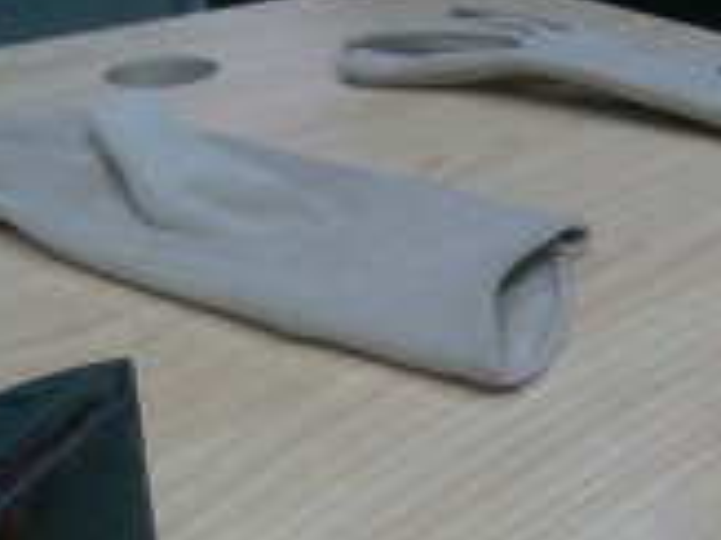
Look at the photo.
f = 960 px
> What is the depth value of the spot at pixel [559, 272]? [m]
0.268m
> More than 0.2m between the camera and the spot at pixel [55, 405]?
no
> In this photo, does the spot at pixel [210, 139] lie less than 0.18m from the point the shot was taken from?
no
